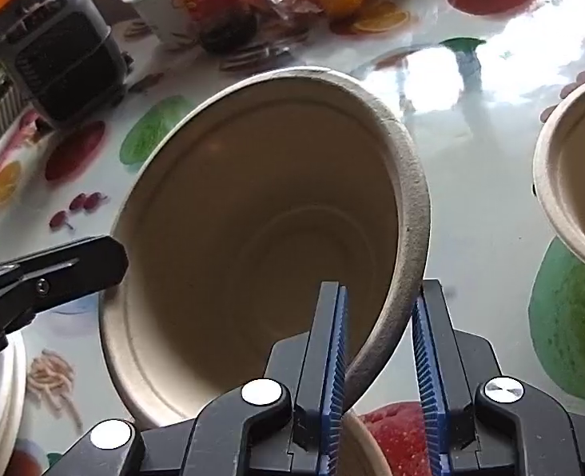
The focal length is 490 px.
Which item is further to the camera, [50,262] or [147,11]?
[147,11]

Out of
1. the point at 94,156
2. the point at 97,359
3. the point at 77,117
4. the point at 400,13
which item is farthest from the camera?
the point at 77,117

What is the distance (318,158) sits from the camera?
7.22 inches

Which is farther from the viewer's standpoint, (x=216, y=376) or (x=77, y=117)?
(x=77, y=117)

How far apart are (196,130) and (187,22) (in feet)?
1.222

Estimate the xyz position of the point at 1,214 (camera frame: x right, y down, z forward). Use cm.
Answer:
(-32.0, -1.4, 47.0)

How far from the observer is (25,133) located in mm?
570

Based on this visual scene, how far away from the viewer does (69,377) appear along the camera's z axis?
29.6 cm

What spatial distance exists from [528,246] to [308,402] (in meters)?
0.180

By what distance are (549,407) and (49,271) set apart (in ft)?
0.492

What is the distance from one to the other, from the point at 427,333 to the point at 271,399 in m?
0.038

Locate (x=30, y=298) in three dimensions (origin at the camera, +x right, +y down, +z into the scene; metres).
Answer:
(-0.086, 0.022, 0.144)

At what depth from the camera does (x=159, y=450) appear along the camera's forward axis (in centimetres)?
7.7

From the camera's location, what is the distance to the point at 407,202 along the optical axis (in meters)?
0.127

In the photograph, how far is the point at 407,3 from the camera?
1.345 ft

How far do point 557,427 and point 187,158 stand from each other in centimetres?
16.7

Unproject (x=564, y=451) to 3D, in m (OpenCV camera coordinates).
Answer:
(0.039, 0.034, 0.062)

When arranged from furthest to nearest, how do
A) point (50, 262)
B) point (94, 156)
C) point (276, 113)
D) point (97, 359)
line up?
point (94, 156)
point (97, 359)
point (276, 113)
point (50, 262)

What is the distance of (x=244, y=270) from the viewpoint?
204 mm

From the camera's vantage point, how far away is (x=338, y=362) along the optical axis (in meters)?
0.096

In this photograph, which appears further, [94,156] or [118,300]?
[94,156]

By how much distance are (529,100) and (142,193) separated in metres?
0.237

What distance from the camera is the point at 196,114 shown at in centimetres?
19.0
